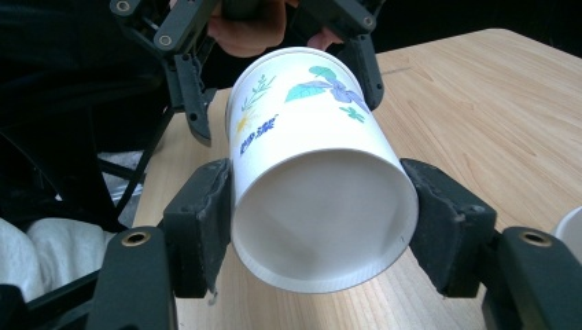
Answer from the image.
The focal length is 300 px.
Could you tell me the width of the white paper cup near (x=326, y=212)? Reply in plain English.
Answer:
The span of the white paper cup near (x=326, y=212) from edge to edge is 0.044 metres.
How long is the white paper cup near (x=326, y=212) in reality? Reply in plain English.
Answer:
Physically, the white paper cup near (x=326, y=212) is about 0.087 metres in length.
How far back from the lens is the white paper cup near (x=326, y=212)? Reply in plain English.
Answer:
Along the camera's viewing axis, the white paper cup near (x=326, y=212) is 0.081 metres out.
